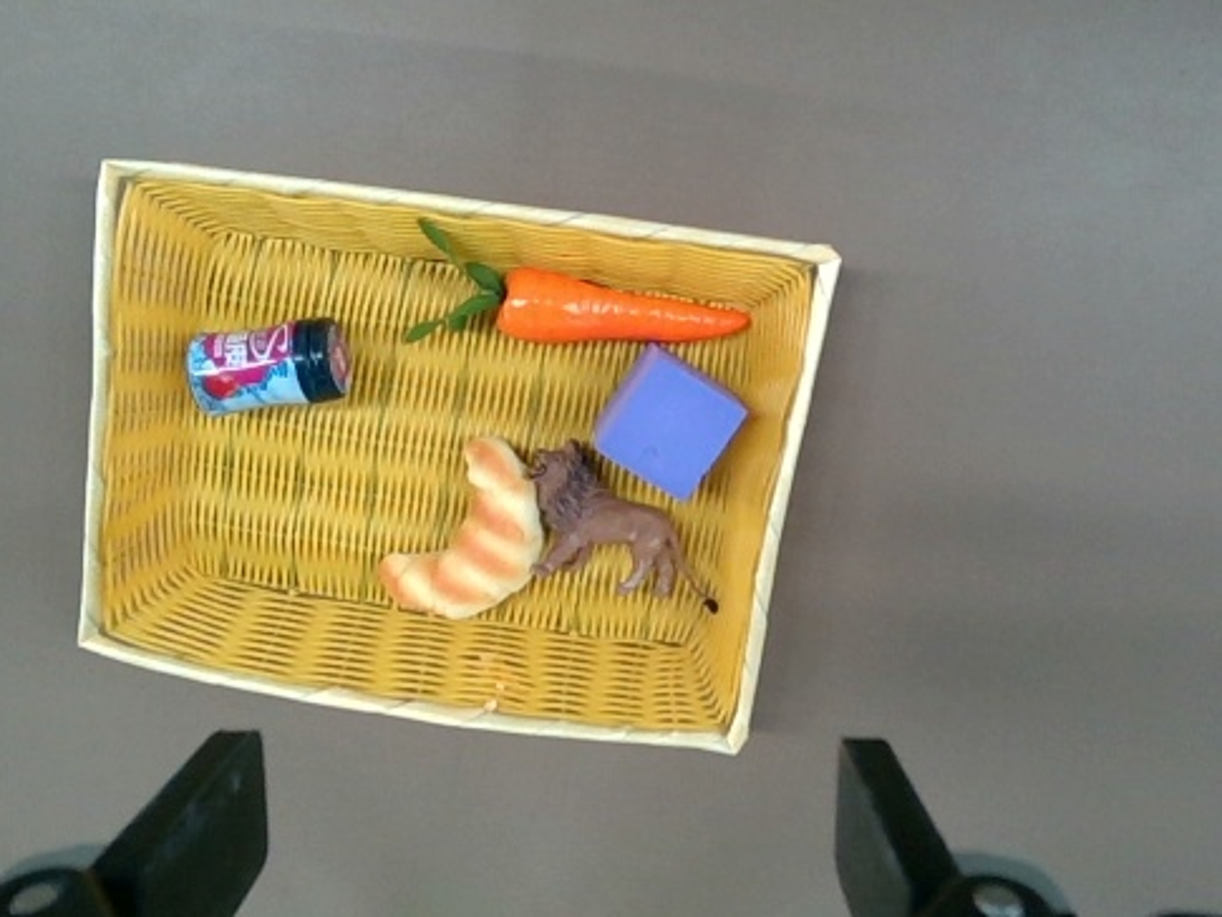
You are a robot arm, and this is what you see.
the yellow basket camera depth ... 23.8 inches
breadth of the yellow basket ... 15.0 inches
